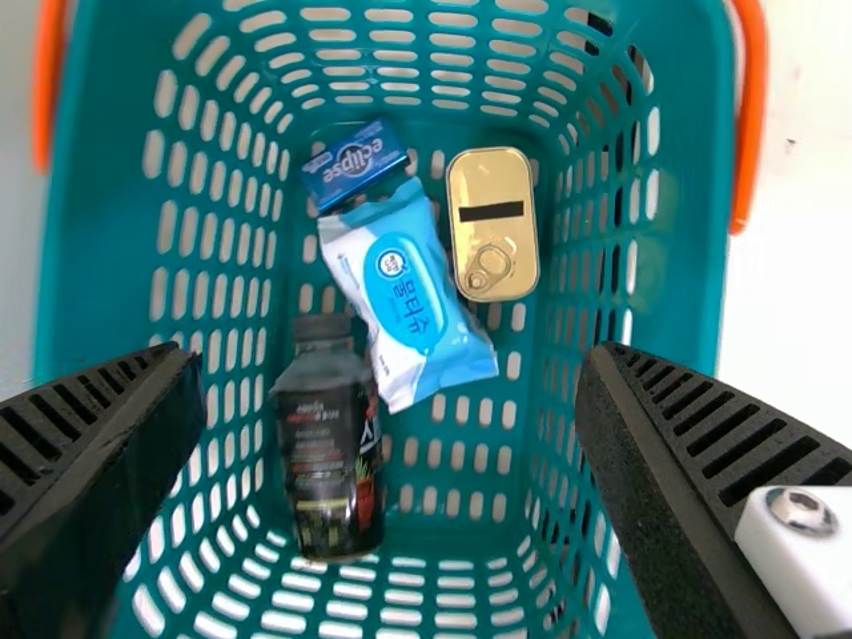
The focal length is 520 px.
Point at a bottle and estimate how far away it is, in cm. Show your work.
Position in the image: (329, 459)
Edges: (313, 314), (346, 558)
Apparent size = √((346 - 313)² + (558 - 314)²) = 246 px
Actual size ≈ 16.0 cm
Depth = focal length × actual size / apparent size = 520 × 16.0 / 246 = 33.8 cm
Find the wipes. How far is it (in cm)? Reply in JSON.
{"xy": [406, 297], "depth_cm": 33.7}
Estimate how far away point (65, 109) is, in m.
0.194
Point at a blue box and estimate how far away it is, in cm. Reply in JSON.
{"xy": [356, 163], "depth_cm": 37.1}
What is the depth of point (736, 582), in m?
0.061
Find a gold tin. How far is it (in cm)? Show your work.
Position in the image: (493, 224)
Edges: (485, 148), (500, 299)
Apparent size = √((500 - 485)² + (299 - 148)²) = 152 px
Actual size ≈ 10.0 cm
Depth = focal length × actual size / apparent size = 520 × 10.0 / 152 = 34.2 cm
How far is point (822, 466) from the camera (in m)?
0.073
